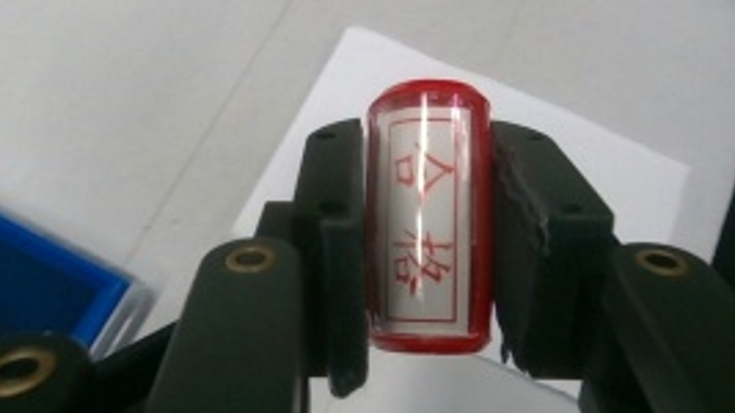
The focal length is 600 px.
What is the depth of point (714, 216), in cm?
23.5
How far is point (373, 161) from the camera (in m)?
0.107
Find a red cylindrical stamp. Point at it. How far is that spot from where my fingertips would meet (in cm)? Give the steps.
Where the fingertips would meet: at (409, 202), depth ≈ 10.8 cm
Red cylindrical stamp: at (428, 133), depth ≈ 10.3 cm
Ahead = object depth - fingertip depth = 10.3 - 10.8 = -0.5 cm
Right of the fingertips ≈ 0.3 cm
Down from the fingertips ≈ -1.2 cm
Straight-line distance = √(ahead² + right² + down²) = √((-0.5)² + 0.3² + (-1.2)²) = 1.3 cm
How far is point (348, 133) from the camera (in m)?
0.109
